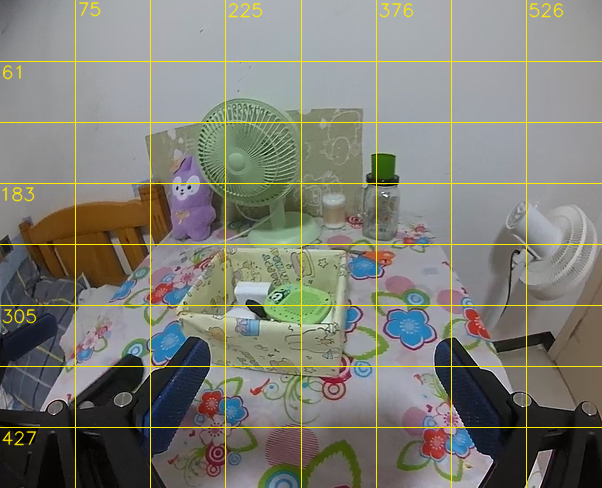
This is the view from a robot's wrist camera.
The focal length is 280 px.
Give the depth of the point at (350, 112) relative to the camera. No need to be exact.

24 inches

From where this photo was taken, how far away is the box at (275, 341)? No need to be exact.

11 inches

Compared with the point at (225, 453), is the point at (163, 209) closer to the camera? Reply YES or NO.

NO

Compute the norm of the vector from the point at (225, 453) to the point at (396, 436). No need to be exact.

8 inches

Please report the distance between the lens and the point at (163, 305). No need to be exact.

19 inches

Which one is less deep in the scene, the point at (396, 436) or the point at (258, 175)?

the point at (396, 436)

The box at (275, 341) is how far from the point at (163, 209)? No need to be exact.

25 inches

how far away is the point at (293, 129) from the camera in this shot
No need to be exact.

18 inches

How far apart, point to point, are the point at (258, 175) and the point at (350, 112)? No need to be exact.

12 inches

